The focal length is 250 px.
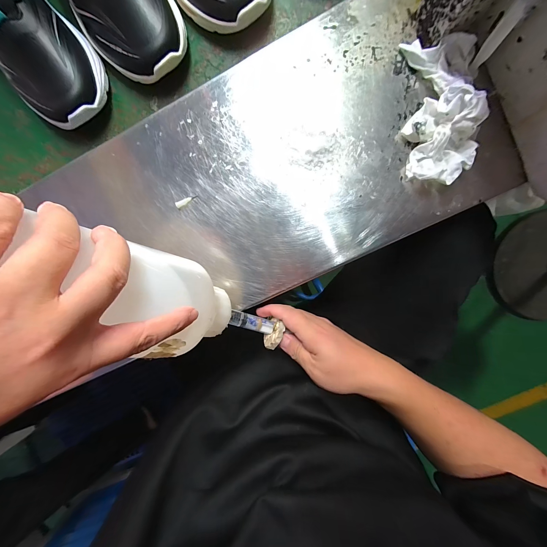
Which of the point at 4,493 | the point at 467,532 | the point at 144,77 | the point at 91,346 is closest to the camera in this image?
the point at 91,346

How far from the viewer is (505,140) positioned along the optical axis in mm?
240

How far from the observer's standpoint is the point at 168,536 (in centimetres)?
18.0

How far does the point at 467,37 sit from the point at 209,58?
0.833 feet

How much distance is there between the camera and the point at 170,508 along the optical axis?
0.188 meters

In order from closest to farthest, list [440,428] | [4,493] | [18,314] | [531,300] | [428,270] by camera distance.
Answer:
[18,314], [440,428], [428,270], [4,493], [531,300]

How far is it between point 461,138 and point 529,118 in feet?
0.169

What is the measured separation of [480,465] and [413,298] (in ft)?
0.630

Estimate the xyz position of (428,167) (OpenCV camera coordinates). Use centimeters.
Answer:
(15.1, -10.4, 24.0)

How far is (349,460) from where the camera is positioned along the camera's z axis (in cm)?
21.2

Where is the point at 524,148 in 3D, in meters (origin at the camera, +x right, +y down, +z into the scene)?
(0.237, -0.118, 0.232)

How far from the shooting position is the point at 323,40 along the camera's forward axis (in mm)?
241

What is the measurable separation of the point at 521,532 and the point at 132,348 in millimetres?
299

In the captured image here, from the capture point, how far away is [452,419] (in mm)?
242

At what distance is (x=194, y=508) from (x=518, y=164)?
0.423m

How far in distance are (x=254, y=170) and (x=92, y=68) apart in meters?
0.215

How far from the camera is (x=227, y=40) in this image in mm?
274

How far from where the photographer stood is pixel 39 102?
269mm

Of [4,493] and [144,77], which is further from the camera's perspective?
[4,493]

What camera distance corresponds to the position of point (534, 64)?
19.5 centimetres

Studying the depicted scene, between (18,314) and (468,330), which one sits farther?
(468,330)

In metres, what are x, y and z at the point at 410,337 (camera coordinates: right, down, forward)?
(0.200, 0.094, 0.359)
